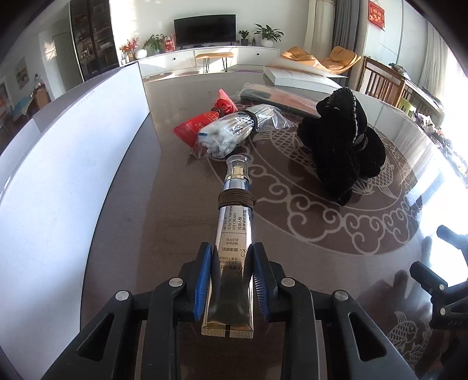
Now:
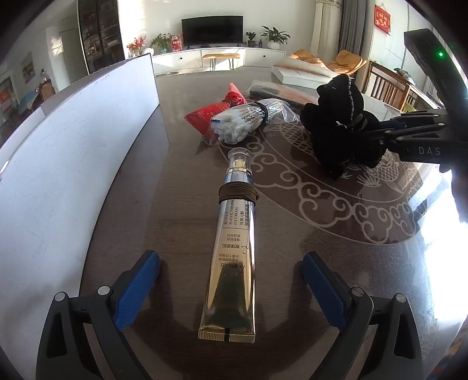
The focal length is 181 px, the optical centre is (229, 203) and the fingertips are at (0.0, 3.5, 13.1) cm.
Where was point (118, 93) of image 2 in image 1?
[109, 104]
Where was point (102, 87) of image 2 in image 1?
[94, 99]
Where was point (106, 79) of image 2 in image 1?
[97, 91]
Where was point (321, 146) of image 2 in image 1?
[321, 163]
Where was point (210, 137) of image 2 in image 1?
[198, 150]
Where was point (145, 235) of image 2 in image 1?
[140, 253]
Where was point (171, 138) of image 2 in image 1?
[162, 148]
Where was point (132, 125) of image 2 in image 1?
[123, 136]
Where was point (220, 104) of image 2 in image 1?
[208, 114]
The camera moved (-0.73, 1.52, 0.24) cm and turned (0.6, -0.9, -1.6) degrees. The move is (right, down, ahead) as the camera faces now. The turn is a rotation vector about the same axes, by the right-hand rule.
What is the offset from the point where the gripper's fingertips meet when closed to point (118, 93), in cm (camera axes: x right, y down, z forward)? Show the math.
Same point in image 1: (109, 104)
Lens distortion: too large to triangulate
Depth ≈ 14.5 cm
Right of the camera ≈ -12.4 cm
Down from the camera ≈ -12.3 cm
Offset = (right, down, depth) − fingertips = (-12.4, -12.3, 14.5) − (0.0, 3.5, 13.1) = (-12.4, -15.8, 1.4) cm
Between the fingers? no
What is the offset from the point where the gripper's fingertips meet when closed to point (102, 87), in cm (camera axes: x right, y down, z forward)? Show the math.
Same point in image 1: (94, 99)
Lens distortion: too large to triangulate
Depth ≈ 11.5 cm
Right of the camera ≈ -12.2 cm
Down from the camera ≈ -11.2 cm
Offset = (right, down, depth) − fingertips = (-12.2, -11.2, 11.5) − (0.0, 3.5, 13.1) = (-12.2, -14.7, -1.6) cm
Between the fingers? no
